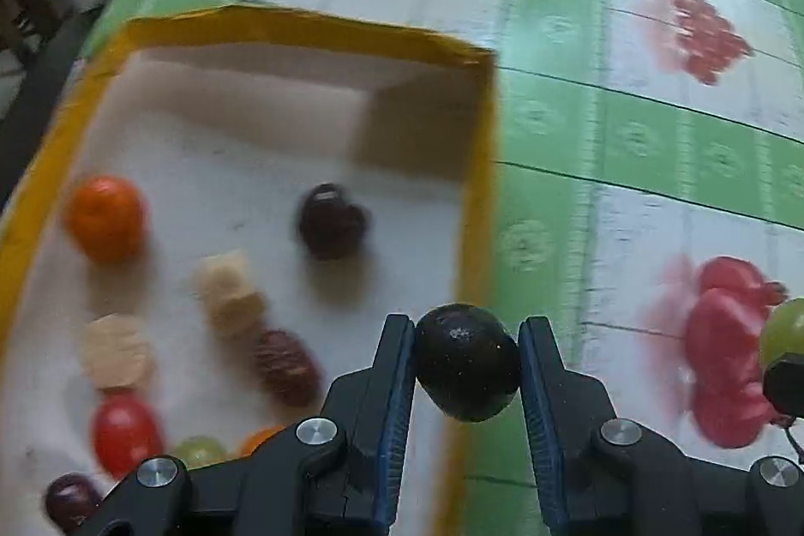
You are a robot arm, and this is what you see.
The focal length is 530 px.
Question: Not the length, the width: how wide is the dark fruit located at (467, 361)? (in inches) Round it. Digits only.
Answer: 1

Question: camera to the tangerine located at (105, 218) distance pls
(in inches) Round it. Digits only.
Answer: 7

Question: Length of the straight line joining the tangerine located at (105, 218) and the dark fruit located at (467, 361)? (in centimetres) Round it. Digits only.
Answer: 16

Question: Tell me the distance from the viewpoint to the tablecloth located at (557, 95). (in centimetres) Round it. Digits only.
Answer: 26

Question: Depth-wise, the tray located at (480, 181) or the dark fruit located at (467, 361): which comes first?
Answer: dark fruit

